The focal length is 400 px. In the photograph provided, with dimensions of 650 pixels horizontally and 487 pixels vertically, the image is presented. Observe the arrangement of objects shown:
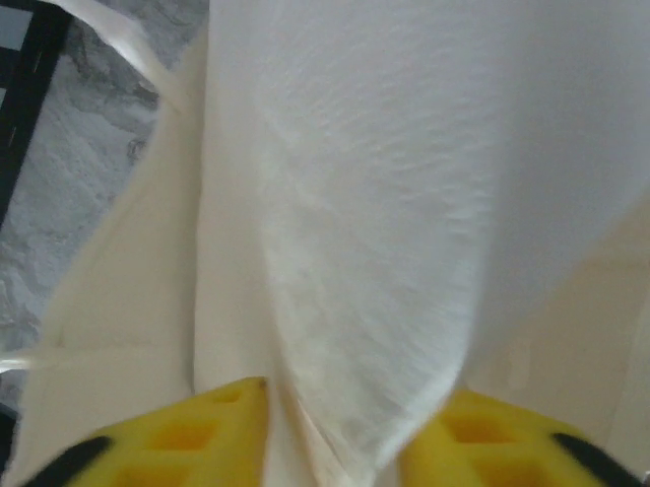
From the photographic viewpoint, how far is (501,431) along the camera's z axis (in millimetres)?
69

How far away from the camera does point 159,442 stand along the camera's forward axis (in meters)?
0.07

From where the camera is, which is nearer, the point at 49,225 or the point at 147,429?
the point at 147,429

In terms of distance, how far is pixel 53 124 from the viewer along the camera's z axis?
40.7 centimetres

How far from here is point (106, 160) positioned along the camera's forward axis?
1.299 feet

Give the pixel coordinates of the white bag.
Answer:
(355, 203)

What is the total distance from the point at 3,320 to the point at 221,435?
443 millimetres

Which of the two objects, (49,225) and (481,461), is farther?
(49,225)

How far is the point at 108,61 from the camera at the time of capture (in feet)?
1.34

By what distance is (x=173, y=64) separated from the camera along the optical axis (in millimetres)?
401

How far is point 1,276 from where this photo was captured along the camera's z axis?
39.3cm

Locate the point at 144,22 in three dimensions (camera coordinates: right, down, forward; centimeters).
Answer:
(-19.0, -23.2, 41.1)

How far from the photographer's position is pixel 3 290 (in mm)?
391

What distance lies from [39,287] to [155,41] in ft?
0.91

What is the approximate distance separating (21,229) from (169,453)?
0.44m

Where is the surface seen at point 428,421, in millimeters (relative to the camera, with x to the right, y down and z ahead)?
(18, 32, 70)

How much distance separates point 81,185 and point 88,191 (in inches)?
0.41
